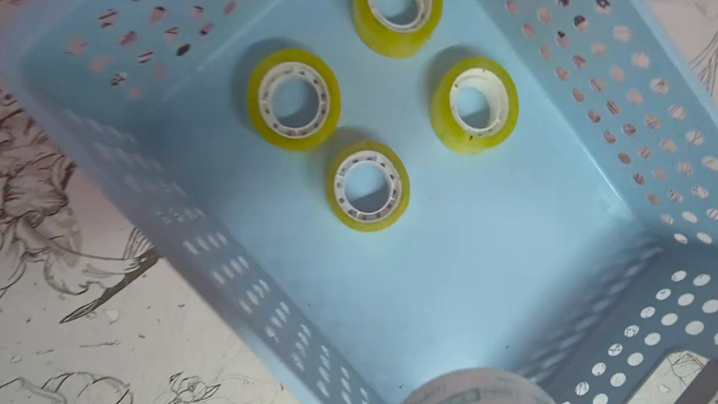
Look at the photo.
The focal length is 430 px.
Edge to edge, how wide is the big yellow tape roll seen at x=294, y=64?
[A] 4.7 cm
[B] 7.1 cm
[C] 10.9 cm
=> A
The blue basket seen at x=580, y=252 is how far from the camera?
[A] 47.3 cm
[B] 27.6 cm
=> B
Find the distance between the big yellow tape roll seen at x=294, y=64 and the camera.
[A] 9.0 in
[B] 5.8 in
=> A
